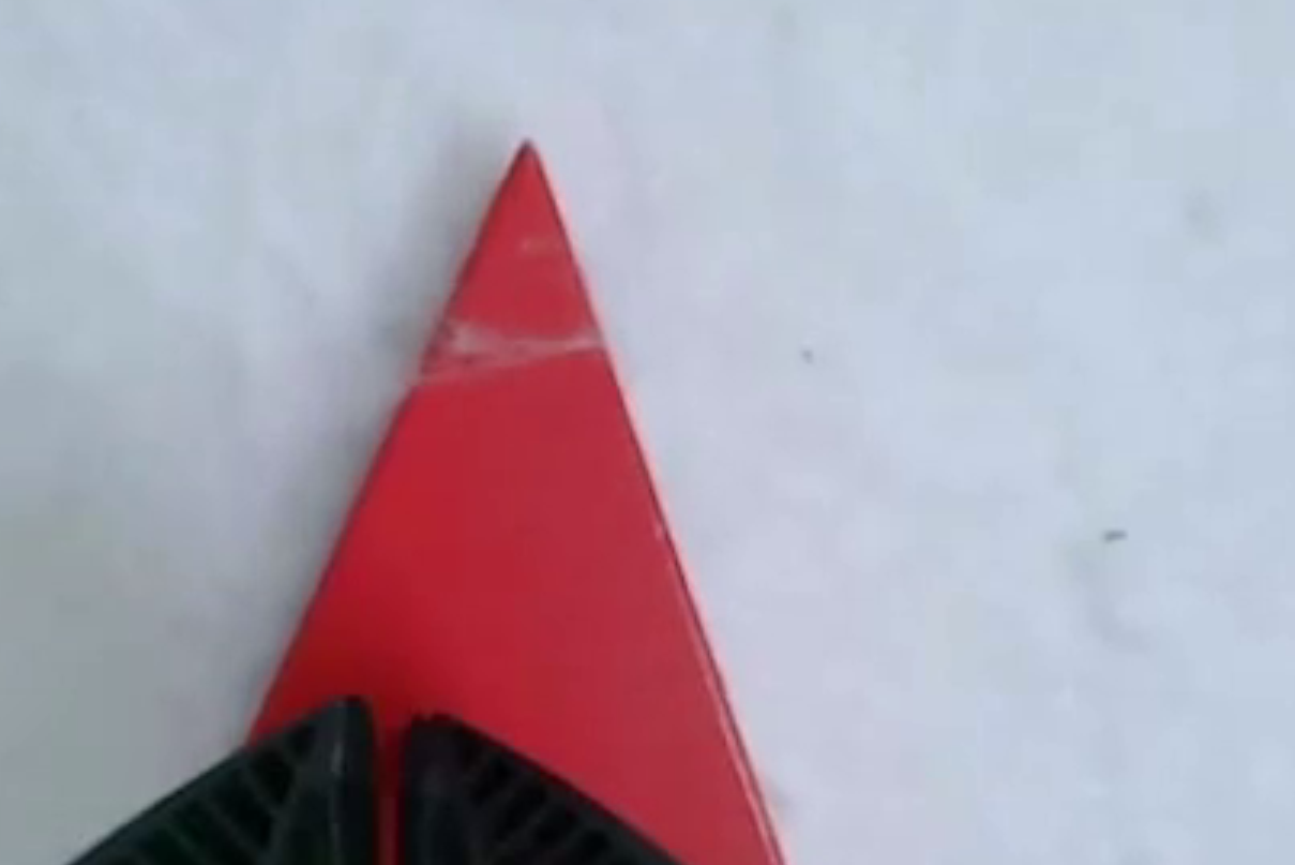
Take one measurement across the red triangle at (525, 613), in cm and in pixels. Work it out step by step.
Actual size ≈ 4.0 cm
Edges: (264, 703), (683, 560)
Size in the image = sqrt((683 - 264)^2 + (703 - 560)^2) = 443 px
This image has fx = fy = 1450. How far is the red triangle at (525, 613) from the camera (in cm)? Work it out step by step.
Depth = focal length * actual size / size in the image = 1450 * 4.0 / 443 = 13.1 cm
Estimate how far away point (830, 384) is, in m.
0.13
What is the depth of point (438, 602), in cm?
12.9
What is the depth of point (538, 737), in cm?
13.1
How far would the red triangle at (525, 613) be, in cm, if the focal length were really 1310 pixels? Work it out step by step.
Depth = focal length * actual size / size in the image = 1310 * 4.0 / 443 = 11.8 cm
